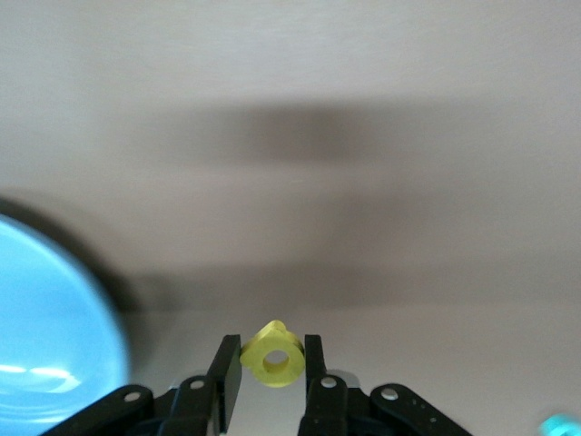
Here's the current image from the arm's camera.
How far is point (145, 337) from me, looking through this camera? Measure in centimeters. 24.2 centimeters from the camera.
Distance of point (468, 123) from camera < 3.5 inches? no
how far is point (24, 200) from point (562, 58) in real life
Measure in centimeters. About 30.1 centimeters.
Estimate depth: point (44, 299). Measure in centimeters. 22.6 centimeters from the camera.
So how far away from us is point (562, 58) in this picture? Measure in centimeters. Around 17.2 centimeters.
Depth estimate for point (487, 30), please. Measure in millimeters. That's 168 millimeters.
